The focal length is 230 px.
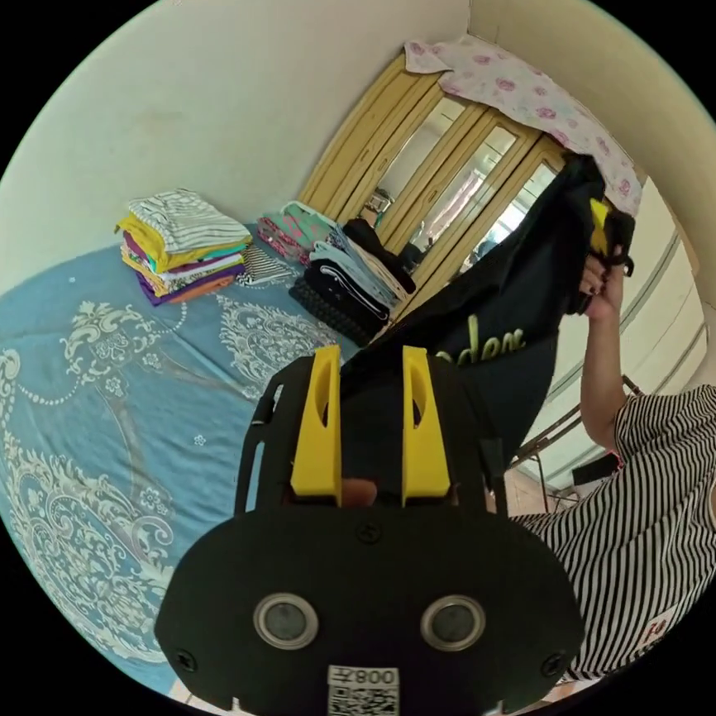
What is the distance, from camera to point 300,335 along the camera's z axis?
3.108 ft

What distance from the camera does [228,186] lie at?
1025 mm

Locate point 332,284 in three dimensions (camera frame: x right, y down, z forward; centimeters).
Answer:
(-11.8, -34.1, 104.6)

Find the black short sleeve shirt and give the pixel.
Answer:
[498, 316]

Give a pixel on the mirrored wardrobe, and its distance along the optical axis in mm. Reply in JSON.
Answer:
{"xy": [451, 192], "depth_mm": 1379}

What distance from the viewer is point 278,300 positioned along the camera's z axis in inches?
40.67

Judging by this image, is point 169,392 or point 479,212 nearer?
point 169,392

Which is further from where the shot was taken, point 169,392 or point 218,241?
point 218,241

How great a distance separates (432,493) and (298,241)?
149.9cm

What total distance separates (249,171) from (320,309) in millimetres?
1024

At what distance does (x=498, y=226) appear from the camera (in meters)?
1.369

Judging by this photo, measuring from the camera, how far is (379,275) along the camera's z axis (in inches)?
37.77

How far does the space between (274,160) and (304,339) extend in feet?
4.151

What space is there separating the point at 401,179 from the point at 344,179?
1.410ft

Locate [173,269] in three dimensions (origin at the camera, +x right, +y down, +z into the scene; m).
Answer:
(-0.613, -0.286, 0.597)

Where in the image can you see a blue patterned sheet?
[95,383]

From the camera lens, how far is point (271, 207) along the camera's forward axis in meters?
1.482

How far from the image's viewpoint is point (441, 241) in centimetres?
152.8

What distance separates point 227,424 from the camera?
0.541 metres

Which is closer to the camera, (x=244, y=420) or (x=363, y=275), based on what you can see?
(x=244, y=420)
